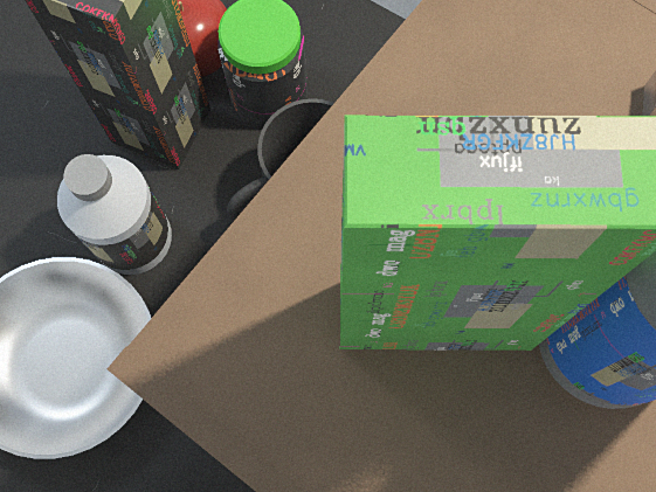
**The point at (373, 316) or the bowl located at (48, 358): which one is farther away from the camera?
Options: the bowl located at (48, 358) | the point at (373, 316)**
the bowl located at (48, 358)

**Do you think the box located at (125, 55) or the point at (427, 362) is closer to the camera?
Options: the point at (427, 362) | the box located at (125, 55)**
the point at (427, 362)

**how about the point at (236, 116), is it farther than 600 millimetres from the camera
Options: Yes | No**
Yes

**From where this photo was taken, how far away is the jar located at (262, 56)?
Options: 630 millimetres | 380 millimetres**
630 millimetres

**Need depth of the point at (61, 357) from the camera.
Options: 1282 millimetres | 666 millimetres | 346 millimetres**
666 millimetres

**depth of the point at (29, 354)
Options: 1233 millimetres | 667 millimetres | 360 millimetres**
667 millimetres

